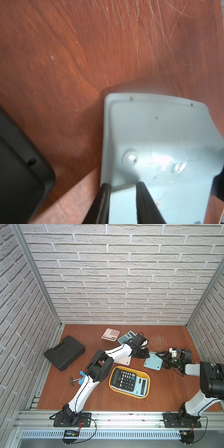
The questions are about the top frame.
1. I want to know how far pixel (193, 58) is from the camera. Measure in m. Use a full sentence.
From the viewpoint of this photo, pixel (193, 58) is 0.20 meters away.
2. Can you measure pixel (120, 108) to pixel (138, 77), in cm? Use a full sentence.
The distance from pixel (120, 108) to pixel (138, 77) is 5 centimeters.
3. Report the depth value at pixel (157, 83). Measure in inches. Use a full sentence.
From the viewpoint of this photo, pixel (157, 83) is 6 inches away.
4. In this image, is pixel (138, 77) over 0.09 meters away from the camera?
yes
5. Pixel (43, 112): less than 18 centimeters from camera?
yes
